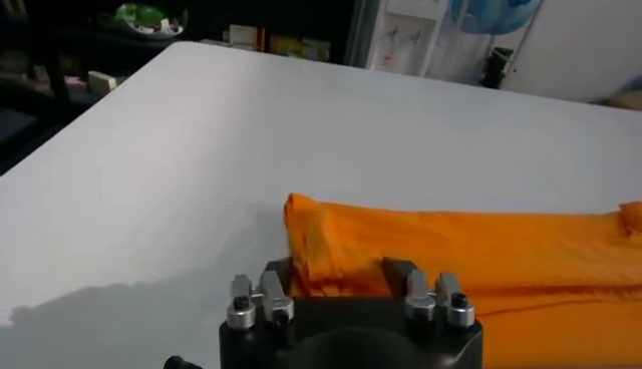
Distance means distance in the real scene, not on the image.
If I drew a straight line from pixel (399, 209) to pixel (583, 179), how long would it be? -> 29.0 cm.
If I drew a straight line from pixel (440, 90) to pixel (568, 267), how long would it be? -> 41.9 cm.
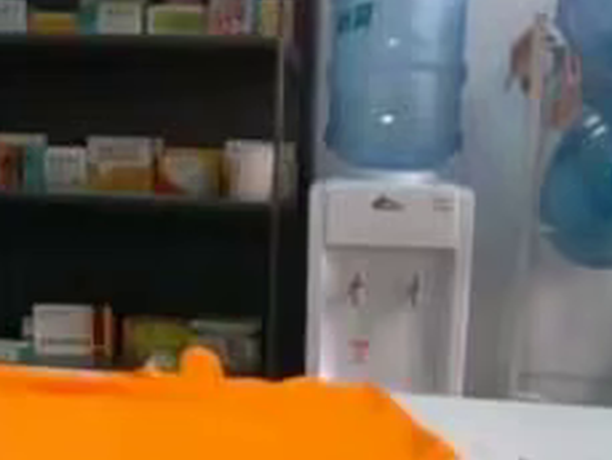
If I drew a straight line from pixel (407, 156) to pixel (412, 322), how long would it be? -> 30.5 cm.
If I drew a straight line from pixel (335, 324) to pixel (487, 332), how long would it be? -> 45.5 cm.
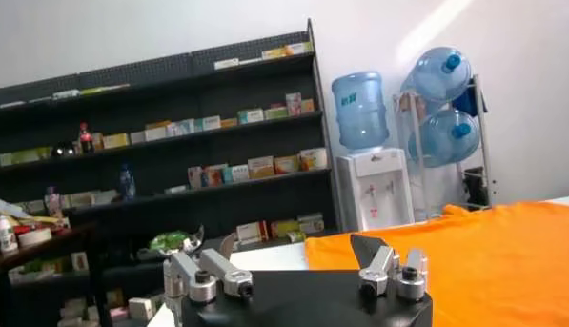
If I drew a straight line from pixel (549, 289) to pixel (431, 263), how long would it be? -> 14.5 cm.
If I drew a straight line from pixel (175, 200) to pixel (234, 76), how long would it be? -> 84.3 cm.
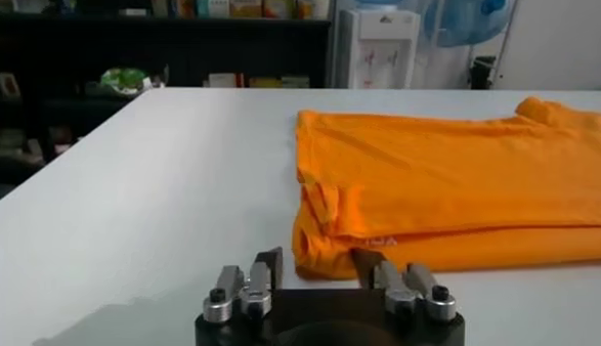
If I drew a straight line from pixel (455, 30) to pixel (458, 188), how long would it be? -> 142.8 cm.
If I drew a straight line from pixel (521, 58) to pixel (531, 308), how long would it be? -> 213.4 cm.
